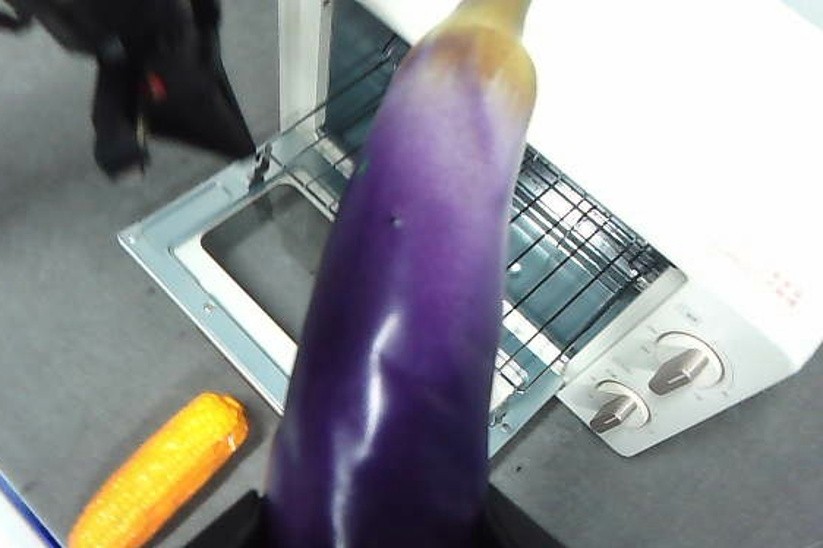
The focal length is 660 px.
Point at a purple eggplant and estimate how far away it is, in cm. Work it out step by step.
Position in the image: (413, 324)
Opposite edges: (301, 340), (493, 358)
Span in the image = sqrt((493 - 301)^2 + (358 - 340)^2) = 193 px
True span ≈ 3.1 cm
Depth = focal length * true span / span in the image = 660 * 3.1 / 193 = 10.6 cm
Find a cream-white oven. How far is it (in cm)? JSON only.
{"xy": [706, 147], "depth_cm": 34.6}
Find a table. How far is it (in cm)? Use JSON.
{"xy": [34, 293], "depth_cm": 48.3}
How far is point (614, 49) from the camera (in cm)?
36.9
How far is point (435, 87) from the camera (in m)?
0.122
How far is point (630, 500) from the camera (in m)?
0.480
